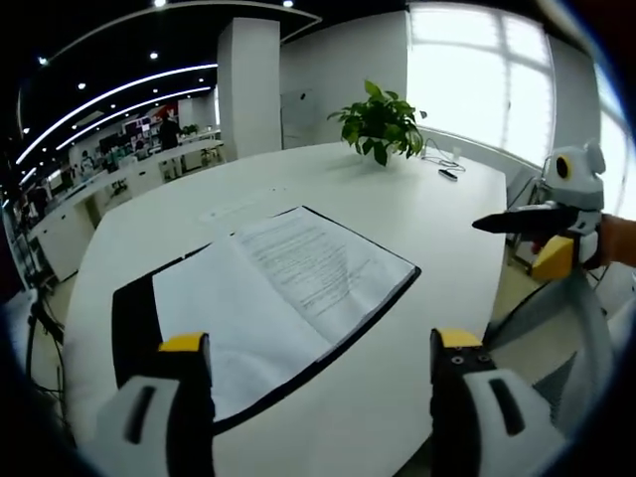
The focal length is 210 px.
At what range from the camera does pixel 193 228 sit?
43.7 centimetres

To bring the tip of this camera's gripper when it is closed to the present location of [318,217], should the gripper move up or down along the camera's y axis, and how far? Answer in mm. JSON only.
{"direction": "up", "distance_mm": 105}

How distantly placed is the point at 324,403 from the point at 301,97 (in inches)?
140.94

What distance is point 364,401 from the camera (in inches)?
6.27

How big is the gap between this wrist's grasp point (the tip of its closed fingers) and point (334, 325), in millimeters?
122

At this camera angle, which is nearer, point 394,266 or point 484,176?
point 394,266

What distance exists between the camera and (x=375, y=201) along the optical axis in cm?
53.9

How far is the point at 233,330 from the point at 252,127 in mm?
2860

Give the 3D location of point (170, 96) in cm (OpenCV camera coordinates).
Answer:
(-444.8, -420.2, 388.6)

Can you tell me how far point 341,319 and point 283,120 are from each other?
3.816 m

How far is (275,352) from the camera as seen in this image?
0.662ft

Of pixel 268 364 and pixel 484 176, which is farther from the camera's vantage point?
pixel 484 176

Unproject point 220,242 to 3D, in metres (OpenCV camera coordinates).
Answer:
(-0.193, 0.009, 0.371)

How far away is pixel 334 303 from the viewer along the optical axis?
0.256 m

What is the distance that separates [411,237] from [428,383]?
291 millimetres

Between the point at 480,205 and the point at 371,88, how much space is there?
65.5cm

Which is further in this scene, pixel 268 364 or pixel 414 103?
pixel 414 103

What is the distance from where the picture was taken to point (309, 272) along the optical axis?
30.3 centimetres

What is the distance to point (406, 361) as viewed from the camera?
0.194 m

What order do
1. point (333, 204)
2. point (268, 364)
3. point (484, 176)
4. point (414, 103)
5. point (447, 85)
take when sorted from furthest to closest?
point (414, 103)
point (447, 85)
point (484, 176)
point (333, 204)
point (268, 364)

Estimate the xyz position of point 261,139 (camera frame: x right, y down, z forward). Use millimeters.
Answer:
(-823, -1390, 2628)

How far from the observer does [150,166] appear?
1.510 m

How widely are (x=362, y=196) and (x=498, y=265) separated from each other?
39.5 centimetres

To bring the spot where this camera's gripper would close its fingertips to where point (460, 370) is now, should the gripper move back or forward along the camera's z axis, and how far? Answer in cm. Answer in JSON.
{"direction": "back", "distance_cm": 6.0}

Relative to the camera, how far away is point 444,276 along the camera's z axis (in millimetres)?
302

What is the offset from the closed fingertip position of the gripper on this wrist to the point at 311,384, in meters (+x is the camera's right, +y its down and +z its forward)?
(-0.013, 0.093, 0.063)

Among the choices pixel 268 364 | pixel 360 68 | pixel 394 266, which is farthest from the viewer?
pixel 360 68
